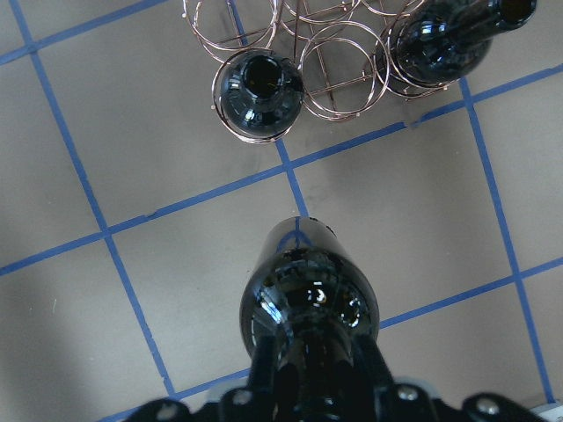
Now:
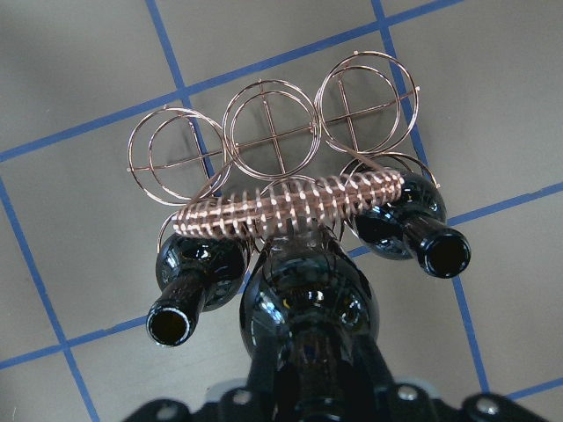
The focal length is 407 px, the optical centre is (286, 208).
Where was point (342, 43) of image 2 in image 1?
out of view
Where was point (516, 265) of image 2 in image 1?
[540, 138]
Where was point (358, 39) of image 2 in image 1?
out of view
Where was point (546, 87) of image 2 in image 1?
out of view
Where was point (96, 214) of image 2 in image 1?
[136, 98]
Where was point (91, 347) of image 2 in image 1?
[132, 234]
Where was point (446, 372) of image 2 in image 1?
[477, 247]
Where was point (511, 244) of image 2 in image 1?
[535, 118]
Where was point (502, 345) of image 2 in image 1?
[529, 218]
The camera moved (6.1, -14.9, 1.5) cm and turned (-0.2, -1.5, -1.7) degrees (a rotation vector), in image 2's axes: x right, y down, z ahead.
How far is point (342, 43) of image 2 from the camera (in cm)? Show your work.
In image 1: out of view, so can't triangulate
Estimated depth ≈ 45.7 cm
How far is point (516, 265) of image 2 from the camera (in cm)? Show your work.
In image 1: (540, 138)
Lens distortion: small
Corrected for the turn = (540, 138) rotated by (0.2, 1.5, 1.7) degrees = (557, 143)
Shift in y = 143 - 265 = -122 px
Pixels from centre = 143 - 208 = -65 px
Depth = (focal length · move down - pixels from centre · move ahead) / shift = (407 · (-14.9) - (-65) · 1.5) / (-122) = (-6064.3 - (-97.5)) / (-122) = -5966.8 / (-122) = 48.9 cm
